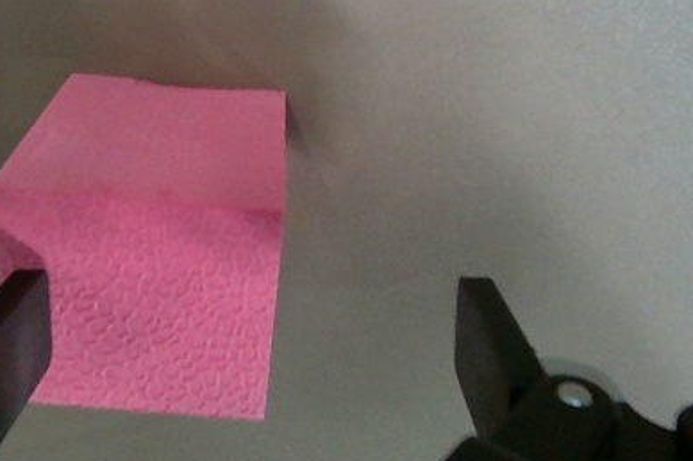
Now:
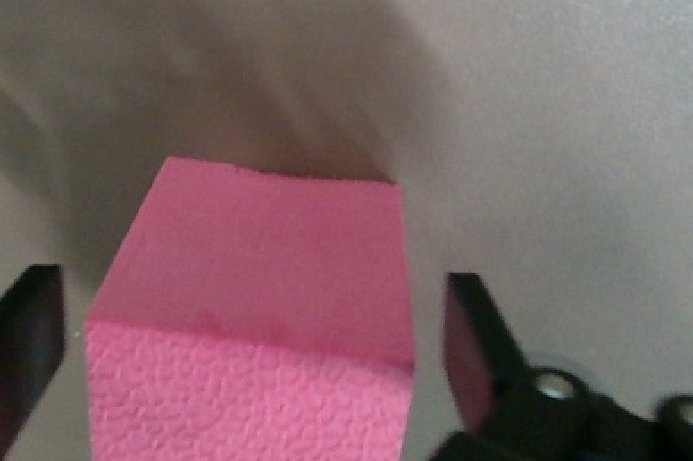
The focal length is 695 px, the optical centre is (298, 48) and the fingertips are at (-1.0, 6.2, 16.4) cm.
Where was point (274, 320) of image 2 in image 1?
[161, 186]
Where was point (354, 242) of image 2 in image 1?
[239, 133]
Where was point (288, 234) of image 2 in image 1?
[180, 127]
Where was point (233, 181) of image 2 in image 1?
[132, 90]
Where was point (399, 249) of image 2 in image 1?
[279, 136]
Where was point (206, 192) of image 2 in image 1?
[106, 98]
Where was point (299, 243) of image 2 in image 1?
[189, 133]
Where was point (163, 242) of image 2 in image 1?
[64, 133]
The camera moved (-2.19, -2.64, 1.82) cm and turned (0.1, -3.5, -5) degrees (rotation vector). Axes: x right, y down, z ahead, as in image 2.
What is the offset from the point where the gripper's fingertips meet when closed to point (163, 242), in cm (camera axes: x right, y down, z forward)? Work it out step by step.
Same point in image 1: (64, 133)
Lens distortion: small
With the camera's turn undone = (64, 133) rotated by (-0.1, 3.5, 5) degrees = (104, 114)
Parallax in y = 114 - 242 = -128 px
Pixels from centre = 114 - 48 = 66 px
Depth = (focal length · move down - pixels from centre · move ahead) / parallax = (695 · (-2.64) - 66 · 1.82) / (-128) = (-1834.8 - 120.12) / (-128) = -1954.92 / (-128) = 15.3 cm
Right of the camera = (x - centre x) · depth / focal length = (163 - 298) · 15.3 / 695 = -3.0 cm
Down from the camera = (y - centre y) · depth / focal length = (242 - 48) · 15.3 / 695 = 4.3 cm
Offset = (right, down, depth) - fingertips = (-3.0, 4.3, 15.3) - (-1.0, 6.2, 16.4) = (-2.0, -1.9, -1.1) cm
Is that point where the fingertips would close? no
